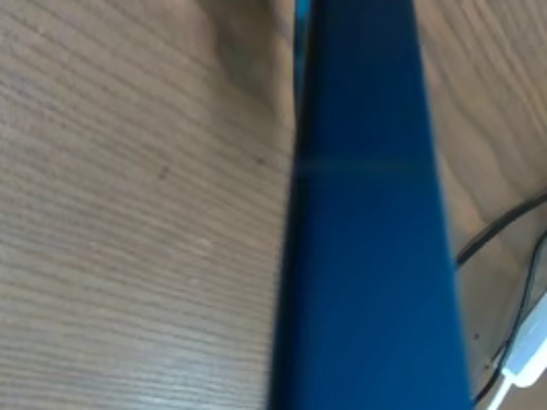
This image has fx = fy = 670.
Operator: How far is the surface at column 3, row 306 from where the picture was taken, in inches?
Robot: Approx. 8.2in
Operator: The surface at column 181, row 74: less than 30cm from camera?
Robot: Yes
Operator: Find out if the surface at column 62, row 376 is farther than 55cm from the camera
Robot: No
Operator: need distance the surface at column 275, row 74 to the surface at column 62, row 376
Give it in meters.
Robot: Approx. 0.128m
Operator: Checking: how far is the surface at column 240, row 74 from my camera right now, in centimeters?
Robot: Approx. 21.6cm
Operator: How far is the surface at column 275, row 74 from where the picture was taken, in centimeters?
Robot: Approx. 22.6cm
